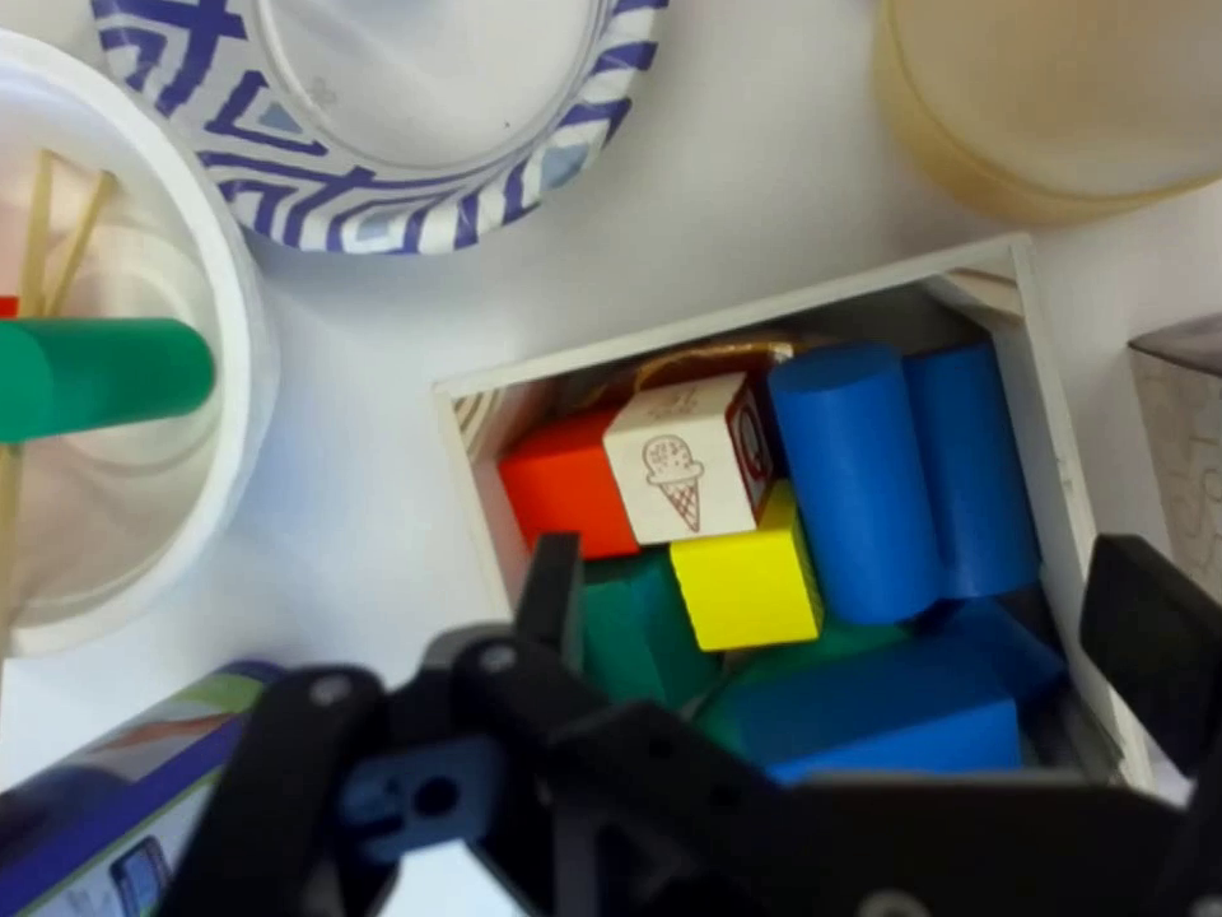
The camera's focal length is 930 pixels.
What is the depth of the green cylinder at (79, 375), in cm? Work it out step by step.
Actual span ≈ 2.8 cm
Opposite edges: (78, 319), (81, 431)
Span in the image = √((81 − 78)² + (431 − 319)²) = 112 px
Distance = focal length × actual span ÷ span in the image = 930 × 2.8 ÷ 112 = 23.2 cm
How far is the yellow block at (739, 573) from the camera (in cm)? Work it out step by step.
Actual span ≈ 3.1 cm
Opposite edges: (681, 588), (807, 557)
Span in the image = √((807 − 681)² + (588 − 557)²) = 130 px
Distance = focal length × actual span ÷ span in the image = 930 × 3.1 ÷ 130 = 22.2 cm
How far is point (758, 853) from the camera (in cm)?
7.6
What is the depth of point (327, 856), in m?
0.085
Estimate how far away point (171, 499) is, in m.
0.280
